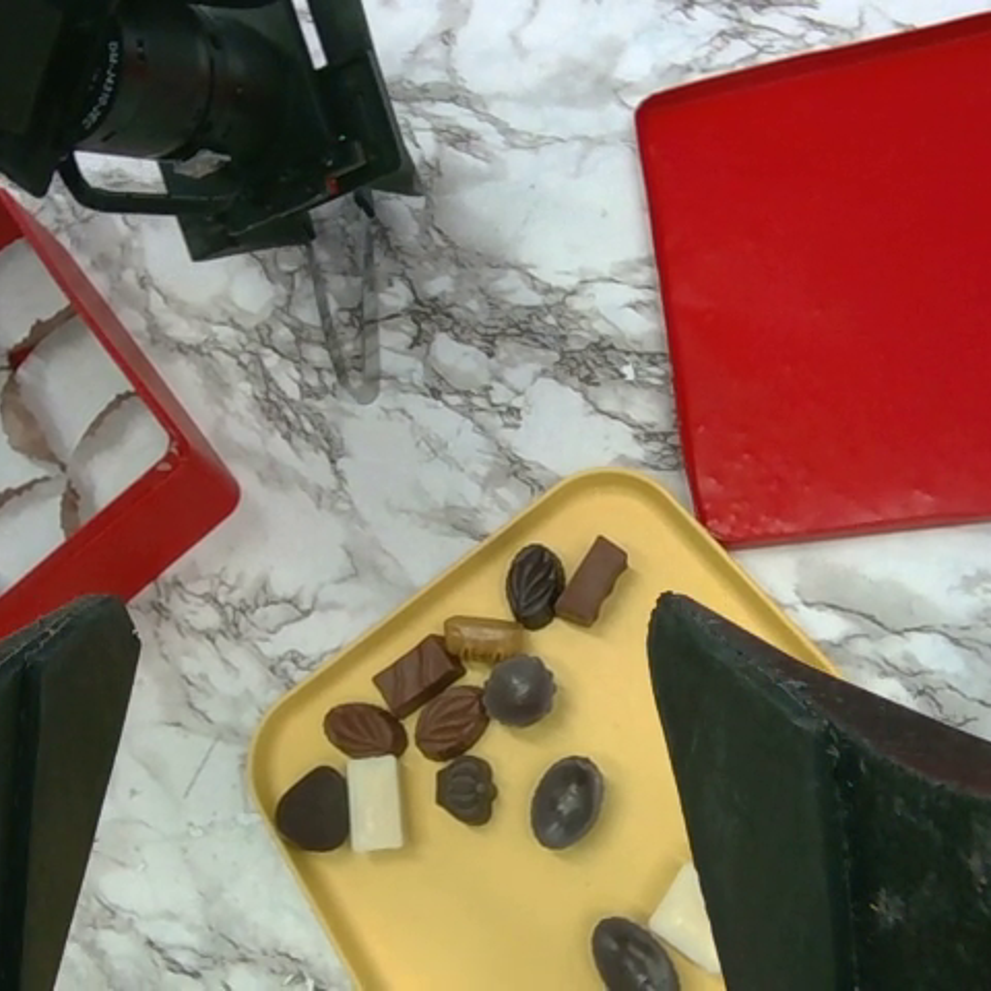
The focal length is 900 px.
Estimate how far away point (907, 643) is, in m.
0.346
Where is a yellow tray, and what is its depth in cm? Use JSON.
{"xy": [459, 913], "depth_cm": 35.4}
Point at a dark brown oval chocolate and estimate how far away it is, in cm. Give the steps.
Pixel: (366, 733)
Endpoints: (325, 730), (405, 730)
Span in the image = 405 - 325 = 80 px
True span ~ 3.4 cm
Depth = focal length * true span / span in the image = 900 * 3.4 / 80 = 38.2 cm
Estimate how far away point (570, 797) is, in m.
0.338
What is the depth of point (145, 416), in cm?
46.8
